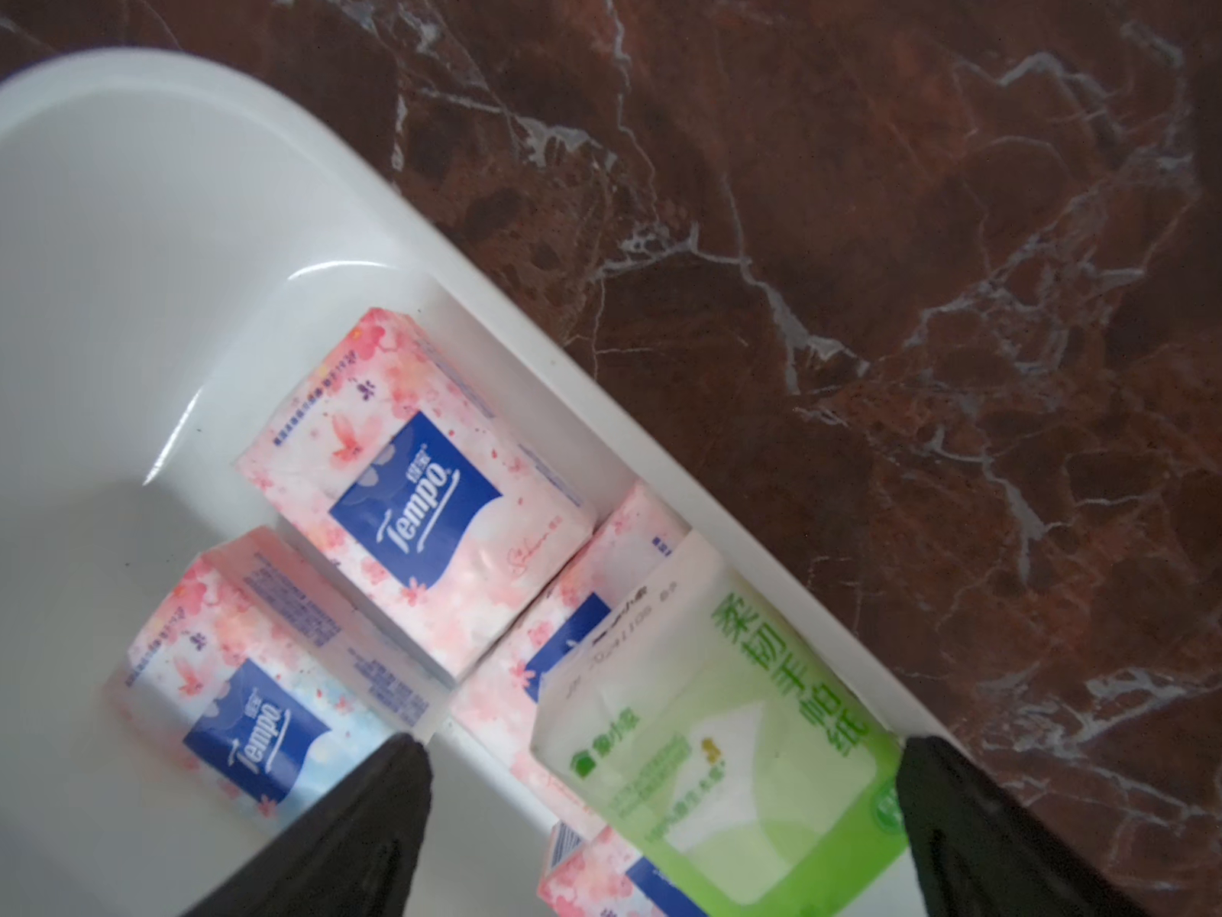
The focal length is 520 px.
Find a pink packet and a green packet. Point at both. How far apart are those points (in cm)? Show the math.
Pink packet: pixel (386, 460), depth ≈ 12.4 cm
Green packet: pixel (703, 730), depth ≈ 10.0 cm
Gap across the image ≈ 8.9 cm
Depth gap = 12.4 - 10.0 = 2.4 cm
Straight-line distance = √(gap across the image² + depth gap²) = √(8.9² + 2.4²) = 9.2 cm
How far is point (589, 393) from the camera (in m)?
0.09
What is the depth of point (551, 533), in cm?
12.8
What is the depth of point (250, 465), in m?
0.12
